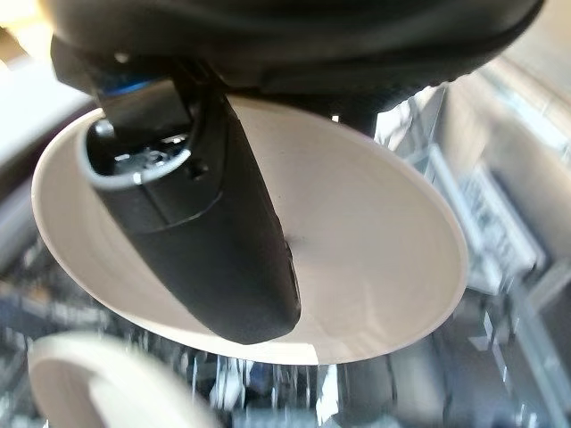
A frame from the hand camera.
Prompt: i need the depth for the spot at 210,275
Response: around 6.5 cm

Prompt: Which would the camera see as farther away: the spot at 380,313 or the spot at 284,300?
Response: the spot at 380,313

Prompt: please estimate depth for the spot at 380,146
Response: around 7.1 cm

